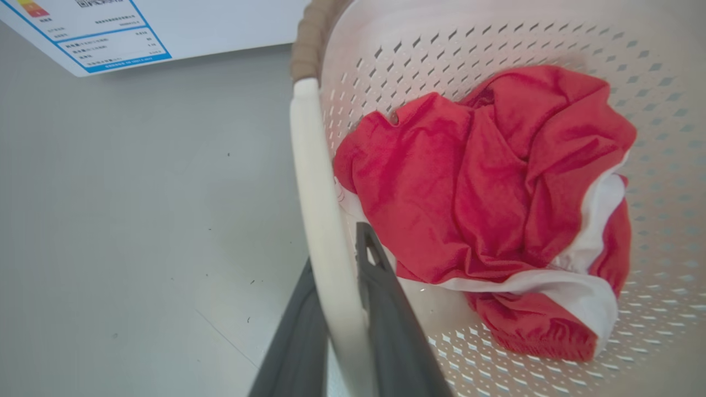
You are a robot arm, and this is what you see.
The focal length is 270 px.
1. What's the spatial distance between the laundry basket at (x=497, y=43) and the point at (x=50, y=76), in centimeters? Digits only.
37
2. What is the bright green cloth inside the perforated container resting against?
The cloth in the container is red and white, not green, and it rests against the container's pale, perforated inside.
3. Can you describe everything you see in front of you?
You are looking down into a pale basket with small holes in its sides, which holds a crumpled piece of fabric. The basket stands on a plain greyish floor with a few dark specks, and a white object with a printed label is at the top left. Your dark gripper fingers reach in from the bottom, near the basket's rim.
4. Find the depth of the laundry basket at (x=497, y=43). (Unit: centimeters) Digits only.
19
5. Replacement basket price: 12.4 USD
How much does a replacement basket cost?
A replacement basket costs 12.4 USD.
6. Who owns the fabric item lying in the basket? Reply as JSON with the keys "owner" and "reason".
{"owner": null, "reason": "The photo does not show who the fabric item belongs to."}
